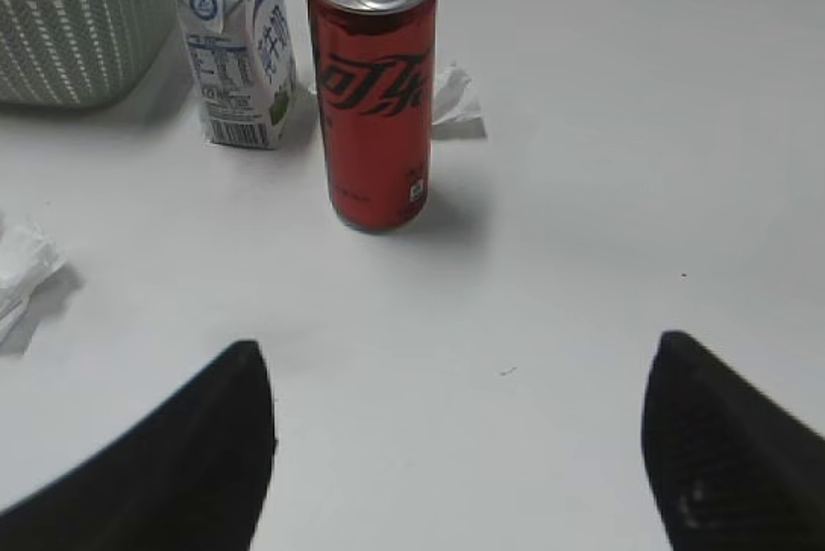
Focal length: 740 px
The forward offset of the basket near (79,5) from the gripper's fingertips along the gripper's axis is 29 centimeters.
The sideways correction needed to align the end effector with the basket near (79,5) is 19 centimeters to the left.
